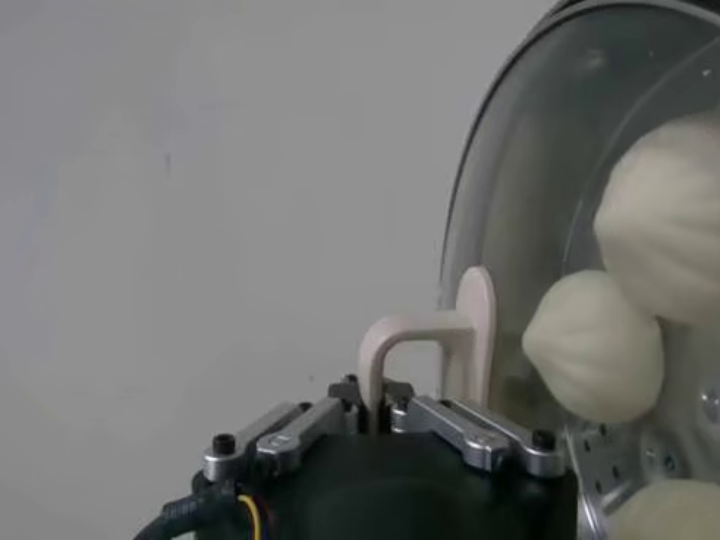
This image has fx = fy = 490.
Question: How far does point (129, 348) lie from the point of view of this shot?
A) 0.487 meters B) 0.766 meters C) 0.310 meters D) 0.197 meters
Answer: A)

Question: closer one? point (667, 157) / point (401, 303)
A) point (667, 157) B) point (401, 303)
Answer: A)

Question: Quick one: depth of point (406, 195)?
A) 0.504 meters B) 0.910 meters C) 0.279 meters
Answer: A)

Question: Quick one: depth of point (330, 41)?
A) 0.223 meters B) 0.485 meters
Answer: B)

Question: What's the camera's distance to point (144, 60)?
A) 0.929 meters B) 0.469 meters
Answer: B)

